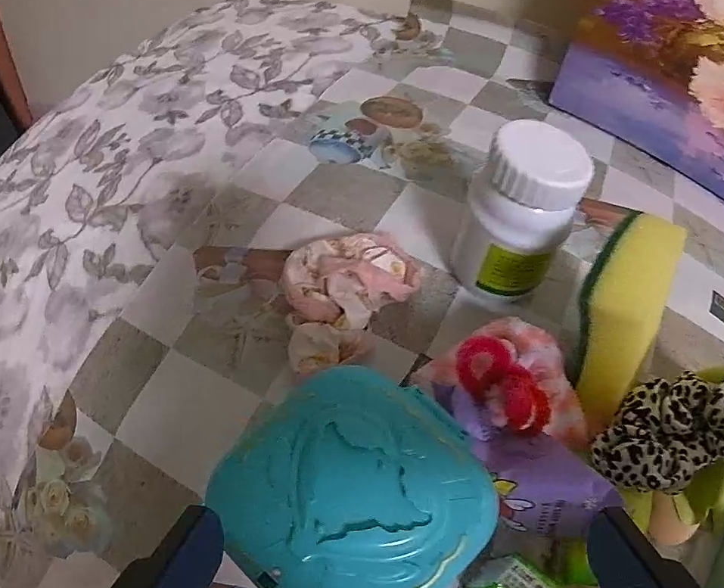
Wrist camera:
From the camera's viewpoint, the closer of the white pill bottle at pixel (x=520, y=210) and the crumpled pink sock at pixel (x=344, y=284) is the white pill bottle.
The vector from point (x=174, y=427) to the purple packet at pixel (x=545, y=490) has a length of 188mm.
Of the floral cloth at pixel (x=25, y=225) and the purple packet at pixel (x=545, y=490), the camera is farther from the floral cloth.
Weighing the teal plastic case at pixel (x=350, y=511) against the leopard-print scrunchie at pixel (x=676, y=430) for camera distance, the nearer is the teal plastic case.
